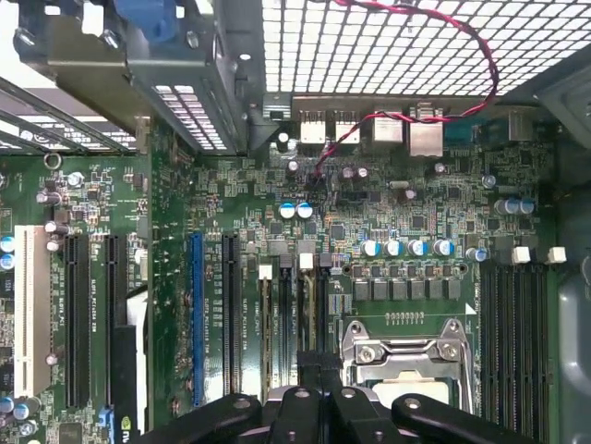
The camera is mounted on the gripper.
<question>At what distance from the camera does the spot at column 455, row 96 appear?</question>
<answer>171 millimetres, roughly.</answer>
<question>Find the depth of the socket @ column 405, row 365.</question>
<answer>I'd say 198 millimetres.</answer>
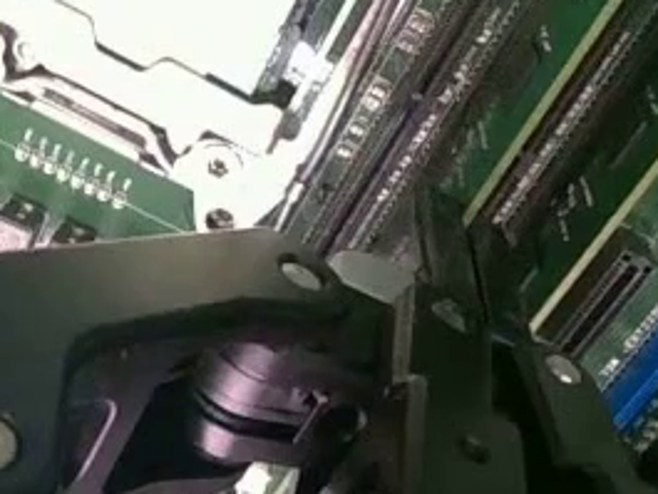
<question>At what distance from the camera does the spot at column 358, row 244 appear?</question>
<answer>185 millimetres, roughly.</answer>
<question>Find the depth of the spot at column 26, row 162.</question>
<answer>I'd say 184 millimetres.</answer>
